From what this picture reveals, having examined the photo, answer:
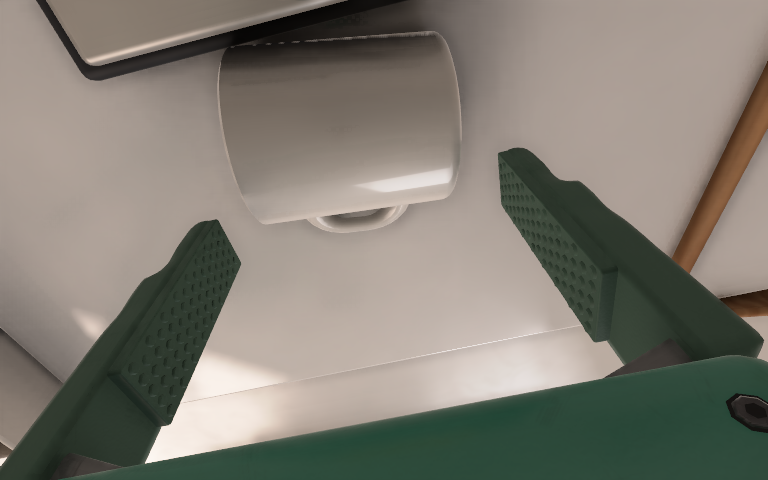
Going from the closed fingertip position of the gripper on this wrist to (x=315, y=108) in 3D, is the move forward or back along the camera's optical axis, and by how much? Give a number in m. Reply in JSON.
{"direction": "back", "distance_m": 0.027}

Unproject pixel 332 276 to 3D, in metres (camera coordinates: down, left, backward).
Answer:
(0.021, 0.029, -0.220)

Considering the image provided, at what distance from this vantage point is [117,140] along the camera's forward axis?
6.69 inches

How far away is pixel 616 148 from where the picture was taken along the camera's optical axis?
0.614ft

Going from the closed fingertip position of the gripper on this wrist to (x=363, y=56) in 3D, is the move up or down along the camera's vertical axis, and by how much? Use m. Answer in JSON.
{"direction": "up", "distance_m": 0.048}

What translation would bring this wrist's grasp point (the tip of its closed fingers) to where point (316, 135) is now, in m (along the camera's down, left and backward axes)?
(-0.022, 0.012, 0.026)

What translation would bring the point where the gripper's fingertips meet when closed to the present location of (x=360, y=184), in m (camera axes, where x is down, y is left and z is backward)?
(-0.008, -0.001, 0.015)

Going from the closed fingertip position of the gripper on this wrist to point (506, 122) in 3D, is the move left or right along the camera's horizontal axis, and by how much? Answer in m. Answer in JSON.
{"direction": "right", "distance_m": 0.065}

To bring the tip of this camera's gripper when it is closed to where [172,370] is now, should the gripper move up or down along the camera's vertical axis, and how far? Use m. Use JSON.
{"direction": "down", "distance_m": 0.045}

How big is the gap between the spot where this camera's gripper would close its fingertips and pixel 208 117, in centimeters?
8.3

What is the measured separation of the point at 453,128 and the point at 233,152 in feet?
0.228

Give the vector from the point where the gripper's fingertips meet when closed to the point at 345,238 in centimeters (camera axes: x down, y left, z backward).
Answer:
(1.0, 1.2, -6.1)

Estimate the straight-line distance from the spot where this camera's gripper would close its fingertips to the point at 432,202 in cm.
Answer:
6.2

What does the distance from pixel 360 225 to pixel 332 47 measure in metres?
0.092

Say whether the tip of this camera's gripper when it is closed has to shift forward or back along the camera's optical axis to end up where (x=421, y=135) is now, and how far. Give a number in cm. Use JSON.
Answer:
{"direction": "back", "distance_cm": 2.3}

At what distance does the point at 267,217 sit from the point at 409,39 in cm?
7.8

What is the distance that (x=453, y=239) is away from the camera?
21.1 cm

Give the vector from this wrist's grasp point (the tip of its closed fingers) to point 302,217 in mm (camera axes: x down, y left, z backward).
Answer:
(2, 22, 0)

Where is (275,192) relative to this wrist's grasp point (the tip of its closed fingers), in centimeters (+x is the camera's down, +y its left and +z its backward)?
(-0.5, 2.8, 1.7)

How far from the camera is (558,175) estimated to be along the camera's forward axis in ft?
0.634
